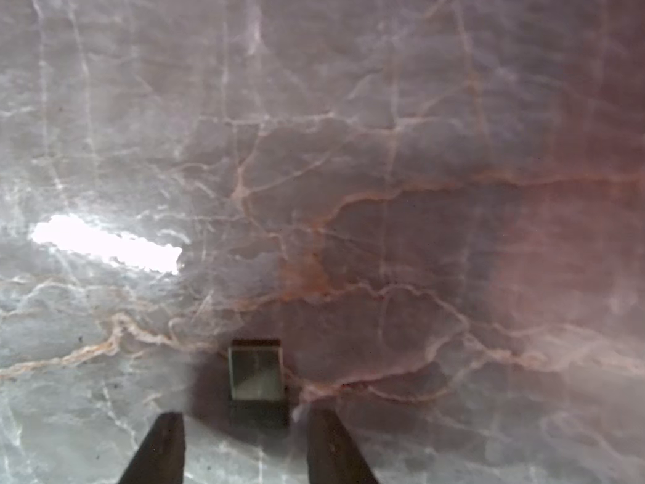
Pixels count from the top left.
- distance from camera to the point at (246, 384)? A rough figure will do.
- 10 centimeters
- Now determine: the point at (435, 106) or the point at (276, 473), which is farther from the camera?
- the point at (276, 473)
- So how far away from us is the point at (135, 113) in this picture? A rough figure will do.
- 8 centimeters
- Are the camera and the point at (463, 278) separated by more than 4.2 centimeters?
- yes
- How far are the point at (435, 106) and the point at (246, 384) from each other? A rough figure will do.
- 7 centimeters
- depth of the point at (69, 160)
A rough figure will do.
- 8 centimeters
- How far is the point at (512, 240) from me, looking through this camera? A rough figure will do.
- 10 centimeters
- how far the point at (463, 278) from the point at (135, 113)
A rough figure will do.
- 8 centimeters
